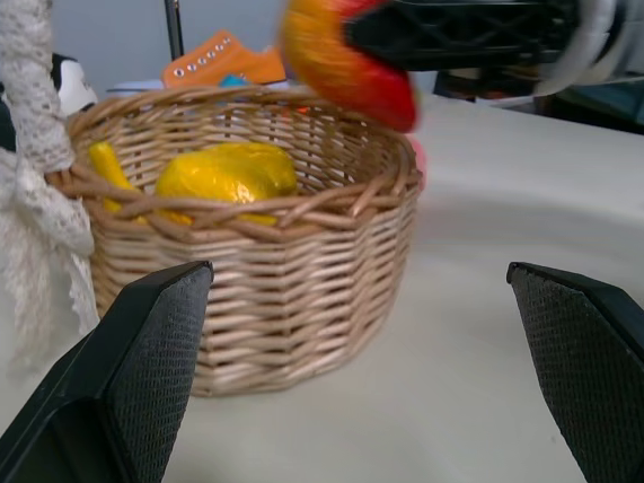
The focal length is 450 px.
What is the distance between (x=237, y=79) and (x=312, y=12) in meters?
0.392

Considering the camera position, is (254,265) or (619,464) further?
(254,265)

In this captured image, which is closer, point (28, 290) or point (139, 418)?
point (139, 418)

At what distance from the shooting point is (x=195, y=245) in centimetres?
16.5

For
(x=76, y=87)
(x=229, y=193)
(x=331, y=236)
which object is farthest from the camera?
(x=76, y=87)

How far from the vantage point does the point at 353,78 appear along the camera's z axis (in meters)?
0.160

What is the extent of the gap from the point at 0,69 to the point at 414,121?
0.511ft

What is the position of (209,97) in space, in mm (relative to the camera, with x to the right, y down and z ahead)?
(-78, -100, 309)

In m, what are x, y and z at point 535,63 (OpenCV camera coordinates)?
(0.079, -0.066, 0.164)

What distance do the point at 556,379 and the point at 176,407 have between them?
7.1 cm

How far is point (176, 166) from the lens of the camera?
24.3 cm

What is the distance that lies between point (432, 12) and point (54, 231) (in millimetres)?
158

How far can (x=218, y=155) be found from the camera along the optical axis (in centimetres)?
25.9

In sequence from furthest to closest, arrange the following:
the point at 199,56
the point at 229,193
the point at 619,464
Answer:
the point at 199,56, the point at 229,193, the point at 619,464

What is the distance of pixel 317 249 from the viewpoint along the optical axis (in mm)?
186

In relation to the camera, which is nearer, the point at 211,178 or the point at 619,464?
the point at 619,464

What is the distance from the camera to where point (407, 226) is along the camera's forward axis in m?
0.240

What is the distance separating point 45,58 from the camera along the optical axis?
0.541 feet

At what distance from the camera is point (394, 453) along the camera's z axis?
0.189m

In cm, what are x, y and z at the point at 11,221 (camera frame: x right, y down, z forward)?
(-13.1, -0.8, 18.6)

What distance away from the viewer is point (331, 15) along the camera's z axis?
0.506ft

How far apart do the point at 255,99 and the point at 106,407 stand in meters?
0.289

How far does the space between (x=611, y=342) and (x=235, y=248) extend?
131 mm
